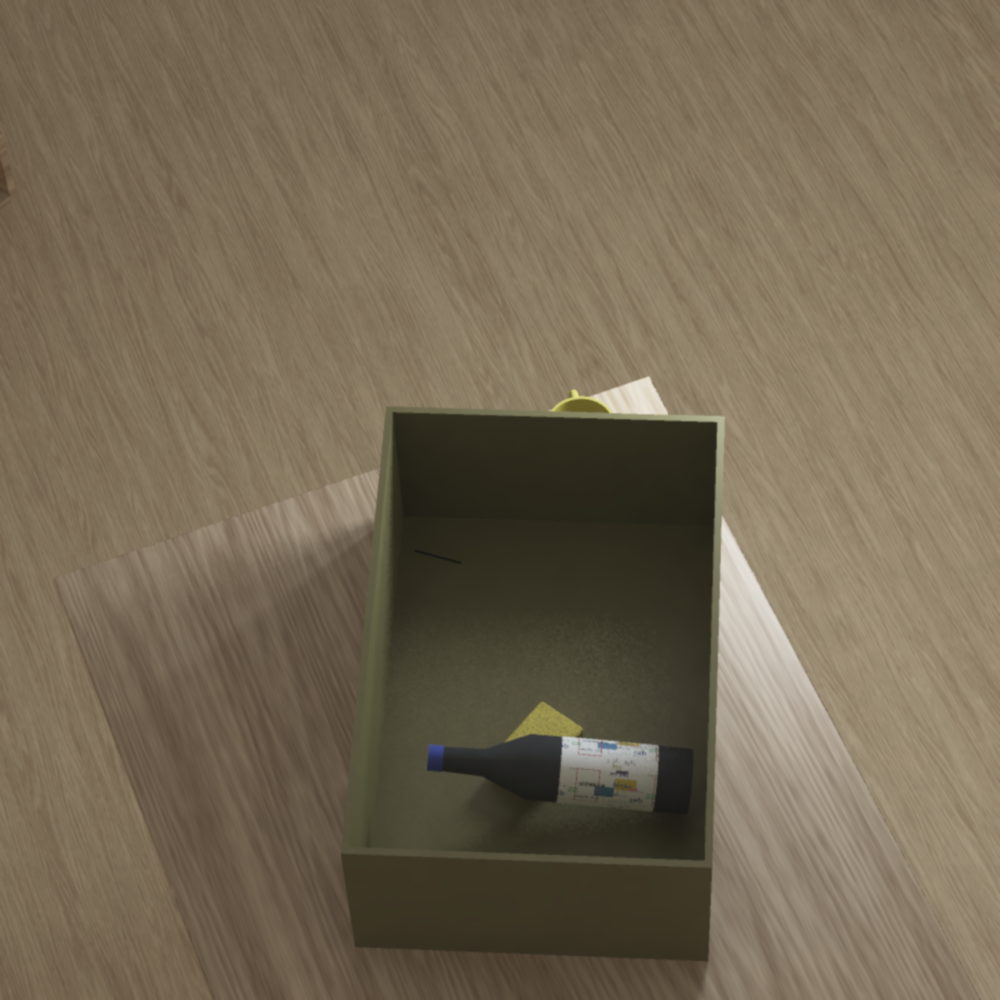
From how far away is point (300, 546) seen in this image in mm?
3987

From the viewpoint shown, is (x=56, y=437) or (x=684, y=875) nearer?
(x=684, y=875)

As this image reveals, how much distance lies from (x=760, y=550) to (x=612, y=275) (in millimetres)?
602

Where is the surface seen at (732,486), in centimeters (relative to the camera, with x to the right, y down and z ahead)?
(37.0, -2.2, 515.7)

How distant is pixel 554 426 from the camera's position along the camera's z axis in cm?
382.9

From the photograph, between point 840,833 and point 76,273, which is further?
point 76,273

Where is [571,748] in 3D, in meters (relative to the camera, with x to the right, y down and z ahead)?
(0.081, 0.283, 3.681)

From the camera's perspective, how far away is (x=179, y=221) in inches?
216.96

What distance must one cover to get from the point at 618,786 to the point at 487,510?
465mm

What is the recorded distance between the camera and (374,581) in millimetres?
3689

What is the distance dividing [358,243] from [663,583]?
1684 millimetres

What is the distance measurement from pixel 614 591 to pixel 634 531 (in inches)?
3.60

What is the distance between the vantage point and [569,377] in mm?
5293

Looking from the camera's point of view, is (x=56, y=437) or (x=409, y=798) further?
(x=56, y=437)

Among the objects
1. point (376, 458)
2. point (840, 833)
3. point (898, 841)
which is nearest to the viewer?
point (840, 833)

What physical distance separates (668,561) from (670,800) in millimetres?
383

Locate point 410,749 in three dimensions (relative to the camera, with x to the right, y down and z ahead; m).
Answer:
(-0.105, 0.294, 3.812)

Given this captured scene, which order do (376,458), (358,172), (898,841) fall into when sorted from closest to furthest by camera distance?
(898,841) → (376,458) → (358,172)

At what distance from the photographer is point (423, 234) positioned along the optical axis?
17.966 feet

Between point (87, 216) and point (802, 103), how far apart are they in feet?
4.10

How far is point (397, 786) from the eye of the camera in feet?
12.41

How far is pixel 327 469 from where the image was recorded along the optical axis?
5203 millimetres

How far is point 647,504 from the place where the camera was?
3950 mm
